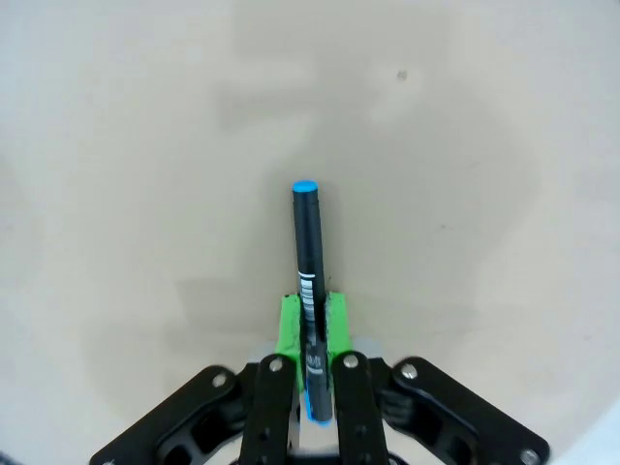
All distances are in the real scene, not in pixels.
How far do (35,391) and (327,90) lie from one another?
0.28 m

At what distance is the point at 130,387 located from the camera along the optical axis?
178 mm

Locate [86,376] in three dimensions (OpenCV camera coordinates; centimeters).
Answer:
(-14.0, 8.6, 17.7)

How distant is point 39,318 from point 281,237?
0.16 metres

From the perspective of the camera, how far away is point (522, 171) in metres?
0.13

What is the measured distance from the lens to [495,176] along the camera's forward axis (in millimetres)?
127

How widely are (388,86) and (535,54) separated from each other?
6.5 centimetres

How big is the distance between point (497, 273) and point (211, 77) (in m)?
0.15

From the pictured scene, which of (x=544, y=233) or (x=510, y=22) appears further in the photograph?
(x=544, y=233)

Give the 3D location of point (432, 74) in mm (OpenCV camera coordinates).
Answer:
(44, -59, 111)

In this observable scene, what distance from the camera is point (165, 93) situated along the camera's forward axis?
113 millimetres

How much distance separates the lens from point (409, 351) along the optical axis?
0.540 feet

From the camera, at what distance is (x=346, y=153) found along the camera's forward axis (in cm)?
12.4

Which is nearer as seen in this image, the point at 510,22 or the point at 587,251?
the point at 510,22

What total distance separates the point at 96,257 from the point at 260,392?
0.344 feet

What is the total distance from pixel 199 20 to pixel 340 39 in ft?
0.17

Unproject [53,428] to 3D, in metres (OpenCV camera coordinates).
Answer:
(-0.221, 0.163, 0.211)

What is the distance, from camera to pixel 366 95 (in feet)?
0.38

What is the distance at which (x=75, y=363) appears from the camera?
6.78 inches

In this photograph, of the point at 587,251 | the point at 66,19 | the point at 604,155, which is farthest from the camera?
the point at 587,251

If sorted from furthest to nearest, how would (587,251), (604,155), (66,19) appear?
(587,251), (604,155), (66,19)

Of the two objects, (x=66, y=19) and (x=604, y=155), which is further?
(x=604, y=155)

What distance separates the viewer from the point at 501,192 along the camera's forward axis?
130 millimetres
